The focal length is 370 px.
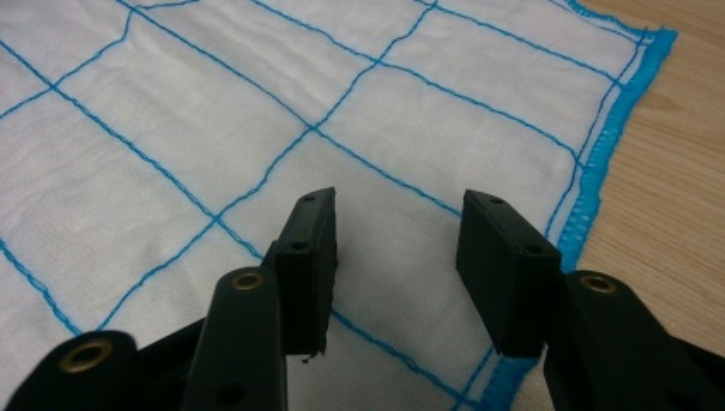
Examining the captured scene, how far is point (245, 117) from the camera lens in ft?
0.457

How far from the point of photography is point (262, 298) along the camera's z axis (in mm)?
63

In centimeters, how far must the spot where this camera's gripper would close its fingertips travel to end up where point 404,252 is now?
0.9

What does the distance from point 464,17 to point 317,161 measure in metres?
0.105

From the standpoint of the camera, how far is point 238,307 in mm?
61

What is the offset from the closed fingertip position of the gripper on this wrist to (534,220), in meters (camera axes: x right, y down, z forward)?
(0.047, -0.002, 0.007)

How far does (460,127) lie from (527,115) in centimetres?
2.7

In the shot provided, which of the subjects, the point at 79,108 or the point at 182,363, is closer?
the point at 182,363

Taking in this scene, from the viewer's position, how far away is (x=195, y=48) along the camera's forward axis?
0.520ft

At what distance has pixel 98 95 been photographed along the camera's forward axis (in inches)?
5.69

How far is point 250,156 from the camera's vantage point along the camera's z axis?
13.0 centimetres

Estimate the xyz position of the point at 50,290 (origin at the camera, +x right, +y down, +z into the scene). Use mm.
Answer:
(-89, 24, 106)

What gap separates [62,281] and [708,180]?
0.210 metres

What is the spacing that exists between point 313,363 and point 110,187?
9.0 cm

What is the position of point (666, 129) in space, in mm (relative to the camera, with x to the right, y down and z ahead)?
(115, -29, 140)

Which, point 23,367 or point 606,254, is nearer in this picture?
point 23,367

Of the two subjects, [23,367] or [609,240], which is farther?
[609,240]

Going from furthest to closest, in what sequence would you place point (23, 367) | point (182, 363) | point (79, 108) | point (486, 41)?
point (486, 41) → point (79, 108) → point (23, 367) → point (182, 363)

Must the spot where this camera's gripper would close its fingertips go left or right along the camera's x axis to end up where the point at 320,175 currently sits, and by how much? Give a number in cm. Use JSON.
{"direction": "left", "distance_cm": 2.3}

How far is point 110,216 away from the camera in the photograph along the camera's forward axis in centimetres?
11.8

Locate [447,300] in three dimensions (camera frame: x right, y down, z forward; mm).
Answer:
(24, 27, 106)

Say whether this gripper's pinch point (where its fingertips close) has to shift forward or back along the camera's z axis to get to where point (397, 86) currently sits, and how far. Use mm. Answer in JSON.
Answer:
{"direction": "forward", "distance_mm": 36}

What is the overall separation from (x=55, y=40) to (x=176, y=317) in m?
0.144

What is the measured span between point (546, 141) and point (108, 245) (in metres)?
0.151

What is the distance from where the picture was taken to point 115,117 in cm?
13.9

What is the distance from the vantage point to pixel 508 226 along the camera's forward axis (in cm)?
7.6

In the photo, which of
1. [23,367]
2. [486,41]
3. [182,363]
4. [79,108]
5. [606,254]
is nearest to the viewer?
[182,363]
